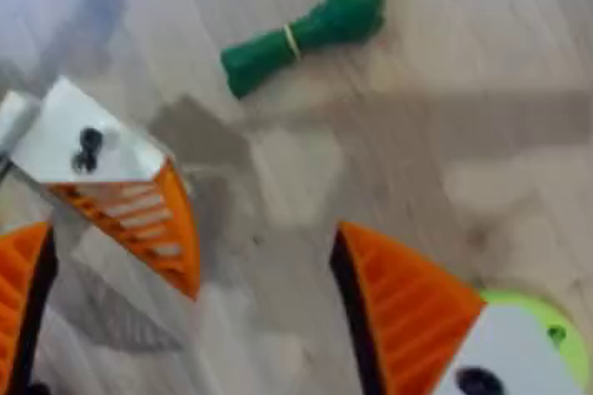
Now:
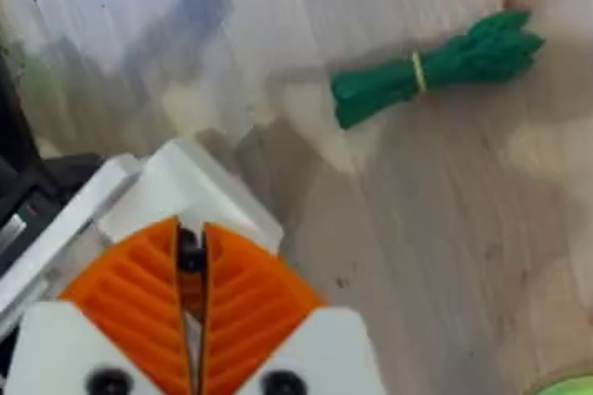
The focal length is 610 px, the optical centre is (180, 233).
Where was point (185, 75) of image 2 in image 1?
[96, 67]
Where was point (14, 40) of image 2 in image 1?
out of view
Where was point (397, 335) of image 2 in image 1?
[310, 281]
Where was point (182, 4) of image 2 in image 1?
[85, 5]
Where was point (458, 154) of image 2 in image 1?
[337, 108]
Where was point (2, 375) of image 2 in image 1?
out of view
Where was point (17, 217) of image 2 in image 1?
out of view
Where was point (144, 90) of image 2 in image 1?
hidden
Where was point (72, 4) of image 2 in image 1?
out of view
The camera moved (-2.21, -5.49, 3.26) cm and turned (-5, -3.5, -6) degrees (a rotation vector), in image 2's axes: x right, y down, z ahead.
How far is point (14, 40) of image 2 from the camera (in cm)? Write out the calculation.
In image 1: out of view, so can't triangulate
Estimated depth ~ 40.5 cm
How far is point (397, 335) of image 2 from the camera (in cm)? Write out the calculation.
In image 1: (310, 281)
Lens distortion: small
With the camera's turn undone = (310, 281) rotated by (5, 3.5, 6) degrees = (346, 243)
Parallax in y = 243 - 335 = -92 px
Pixels from centre = 243 - 233 = 10 px
Depth = (focal length * move down - pixels from centre * move ahead) / parallax = (610 * (-5.49) - 10 * 3.26) / (-92) = (-3348.9 - 32.6) / (-92) = -3381.5 / (-92) = 36.8 cm
